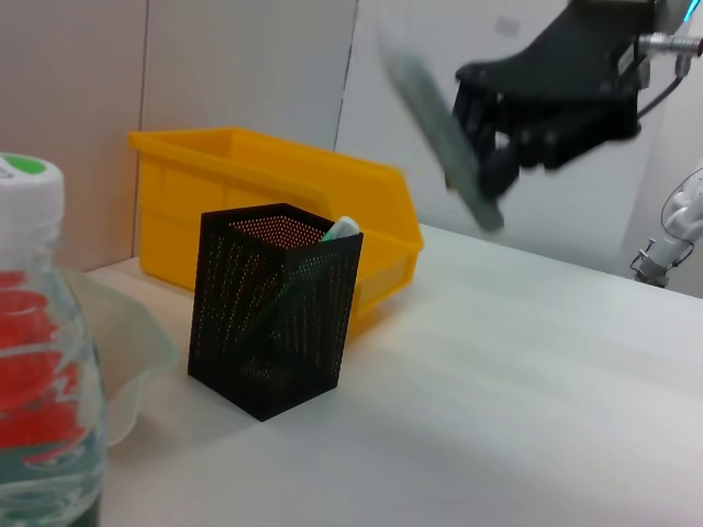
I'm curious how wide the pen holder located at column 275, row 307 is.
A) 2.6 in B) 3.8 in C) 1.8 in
B)
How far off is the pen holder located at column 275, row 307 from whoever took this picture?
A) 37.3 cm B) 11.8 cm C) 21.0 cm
A)
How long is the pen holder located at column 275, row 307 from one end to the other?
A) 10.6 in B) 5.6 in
B)
